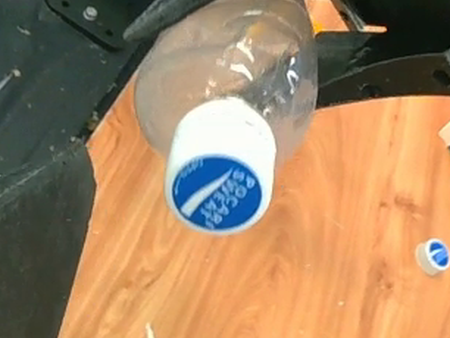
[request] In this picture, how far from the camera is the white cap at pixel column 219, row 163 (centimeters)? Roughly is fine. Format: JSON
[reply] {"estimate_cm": 17}
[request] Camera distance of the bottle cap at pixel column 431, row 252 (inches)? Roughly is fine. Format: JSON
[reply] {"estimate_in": 23}
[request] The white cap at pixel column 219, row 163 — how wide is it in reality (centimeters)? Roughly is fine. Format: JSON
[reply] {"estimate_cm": 3}
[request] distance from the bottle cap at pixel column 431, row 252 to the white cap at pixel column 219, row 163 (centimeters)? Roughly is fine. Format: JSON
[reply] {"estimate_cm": 46}
